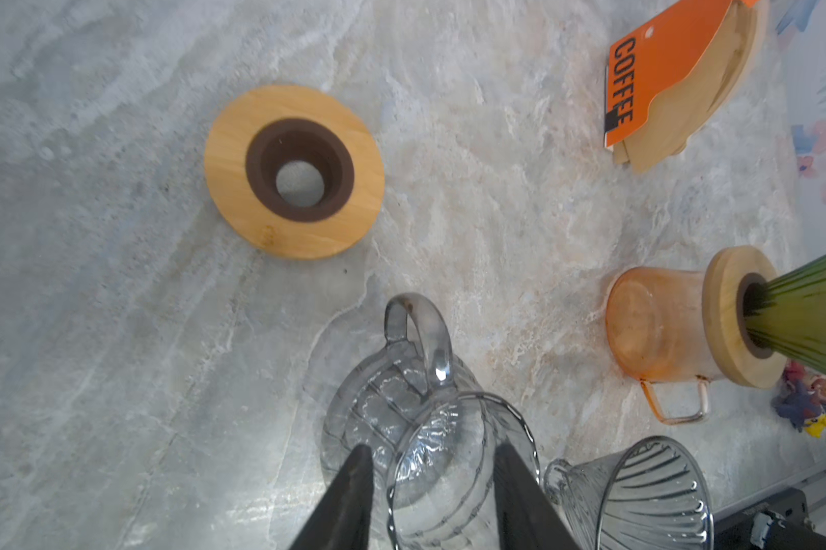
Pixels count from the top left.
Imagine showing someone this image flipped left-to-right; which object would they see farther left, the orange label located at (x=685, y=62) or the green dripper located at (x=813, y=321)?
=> the green dripper
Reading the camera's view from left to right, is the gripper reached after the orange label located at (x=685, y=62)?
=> no
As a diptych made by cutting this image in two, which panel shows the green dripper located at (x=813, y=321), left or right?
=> right
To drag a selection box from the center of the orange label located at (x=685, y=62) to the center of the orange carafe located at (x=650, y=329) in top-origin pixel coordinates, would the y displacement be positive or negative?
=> positive
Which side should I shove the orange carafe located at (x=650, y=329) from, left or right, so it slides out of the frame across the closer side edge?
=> left
